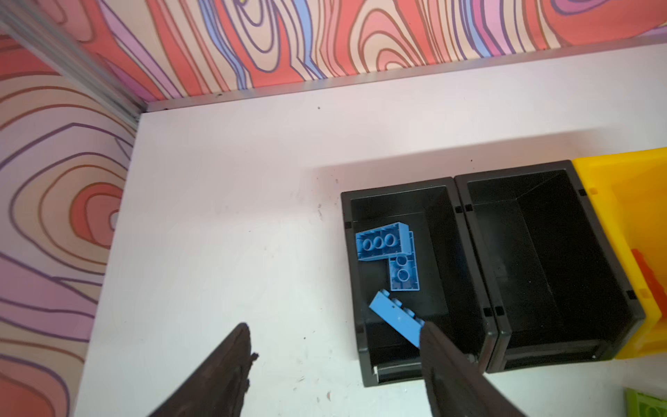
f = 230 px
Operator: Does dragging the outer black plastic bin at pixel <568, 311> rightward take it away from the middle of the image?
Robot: yes
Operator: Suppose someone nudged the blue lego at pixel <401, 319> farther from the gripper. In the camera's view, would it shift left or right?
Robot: right
